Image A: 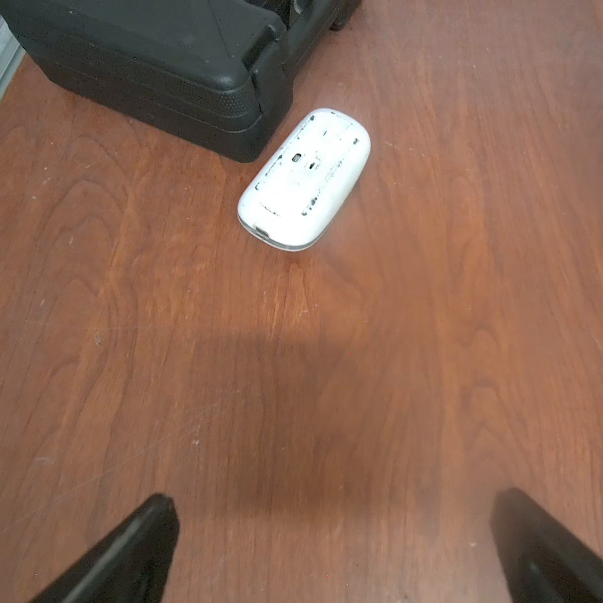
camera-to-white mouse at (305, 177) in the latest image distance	21.7 centimeters
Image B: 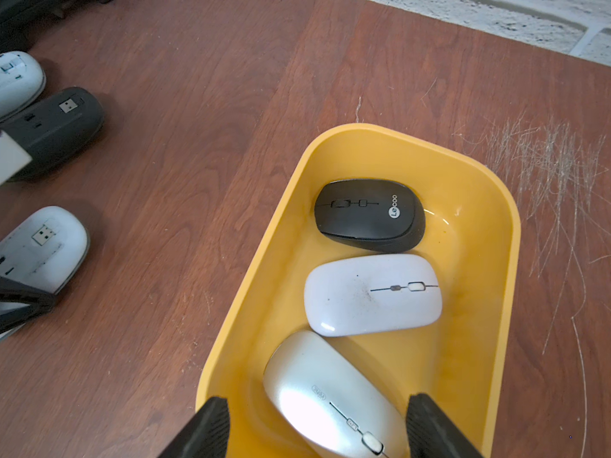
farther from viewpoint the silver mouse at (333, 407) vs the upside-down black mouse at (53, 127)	the upside-down black mouse
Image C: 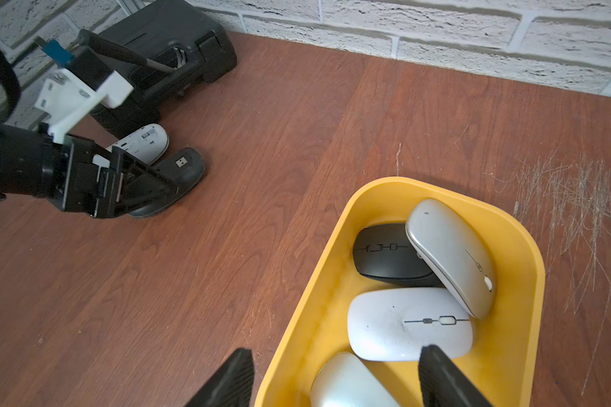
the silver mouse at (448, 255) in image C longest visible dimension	10.2 centimeters
